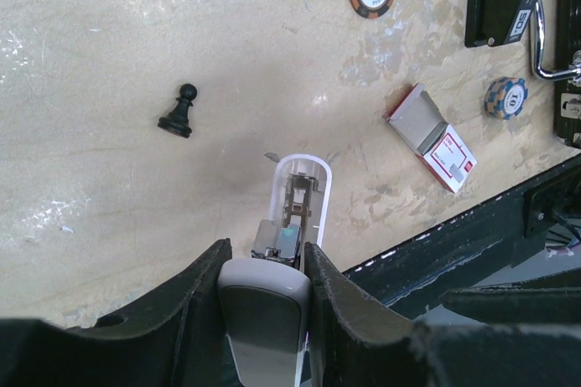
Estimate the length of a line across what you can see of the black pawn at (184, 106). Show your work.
Actual span ≈ 3.2 cm
Edge pixels: (172, 132), (194, 87)
Span in pixels = √((194 − 172)² + (132 − 87)²) = 50 px
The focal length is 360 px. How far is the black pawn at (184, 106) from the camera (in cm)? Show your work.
Distance = focal length × actual span / span in pixels = 360 × 3.2 / 50 = 23.0 cm
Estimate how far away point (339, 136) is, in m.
0.293
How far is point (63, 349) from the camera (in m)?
0.040
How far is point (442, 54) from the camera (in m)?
0.306
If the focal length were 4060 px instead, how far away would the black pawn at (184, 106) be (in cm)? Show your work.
Distance = focal length × actual span / span in pixels = 4060 × 3.2 / 50 = 259.8 cm
